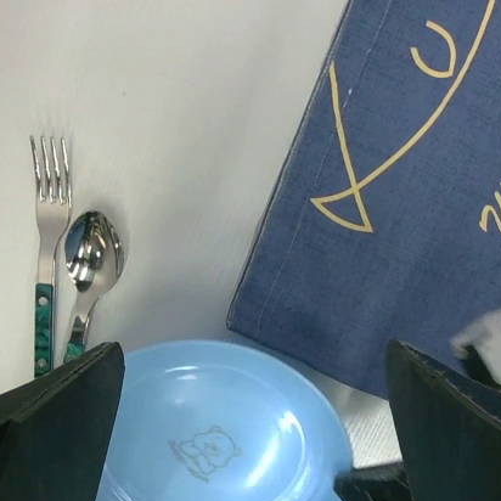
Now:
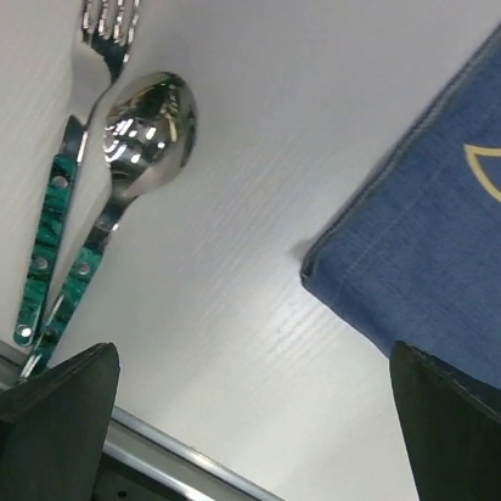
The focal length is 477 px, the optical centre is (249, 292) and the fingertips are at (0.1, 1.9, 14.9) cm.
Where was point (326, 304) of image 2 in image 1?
[250, 338]
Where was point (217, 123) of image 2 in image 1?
[138, 236]
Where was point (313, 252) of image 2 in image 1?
[232, 304]
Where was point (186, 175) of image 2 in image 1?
[127, 274]
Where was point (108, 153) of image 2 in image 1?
[69, 273]
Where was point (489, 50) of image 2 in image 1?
[299, 137]
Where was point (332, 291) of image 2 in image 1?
[253, 327]
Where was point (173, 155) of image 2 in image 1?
[109, 259]
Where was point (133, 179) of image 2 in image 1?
[88, 286]
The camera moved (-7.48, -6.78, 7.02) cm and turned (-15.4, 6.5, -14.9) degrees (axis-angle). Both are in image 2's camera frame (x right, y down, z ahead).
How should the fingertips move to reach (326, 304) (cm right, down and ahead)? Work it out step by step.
Match in image 1: (250, 338)
Lens distortion: small
Without the rotation = (250, 338) rotated by (15.4, -6.5, 14.9) degrees = (200, 202)
Shift in x = 200 - 326 = -126 px
Pixels from centre = 200 - 249 = -49 px
Depth = (focal length · move right - pixels from centre · move ahead) / shift = (477 · (-7.48) - (-49) · 7.02) / (-126) = (-3567.96 - (-343.98)) / (-126) = -3223.98 / (-126) = 25.6 cm
Right of the camera = (x - centre x) · depth / focal length = (326 - 249) · 25.6 / 477 = 4.1 cm
Down from the camera = (y - centre y) · depth / focal length = (304 - 292) · 25.6 / 477 = 0.6 cm
Offset = (right, down, depth) - fingertips = (4.1, 0.6, 25.6) - (0.1, 1.9, 14.9) = (4.0, -1.3, 10.7) cm
If I closed now, would that point be between the fingertips? no
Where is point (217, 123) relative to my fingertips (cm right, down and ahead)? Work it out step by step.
Match in image 1: (138, 236)
Lens distortion: small
Without the rotation = (138, 236) rotated by (15.4, -6.5, 14.9) degrees = (106, 57)
Shift in x = 106 - 217 = -111 px
Pixels from centre = 106 - 249 = -143 px
Depth = (focal length · move right - pixels from centre · move ahead) / shift = (477 · (-7.48) - (-143) · 7.02) / (-111) = (-3567.96 - (-1003.86)) / (-111) = -2564.1 / (-111) = 23.1 cm
Right of the camera = (x - centre x) · depth / focal length = (217 - 249) · 23.1 / 477 = -1.5 cm
Down from the camera = (y - centre y) · depth / focal length = (123 - 292) · 23.1 / 477 = -8.2 cm
Offset = (right, down, depth) - fingertips = (-1.5, -8.2, 23.1) - (0.1, 1.9, 14.9) = (-1.6, -10.1, 8.2) cm
If I closed now, would that point be between the fingertips? no
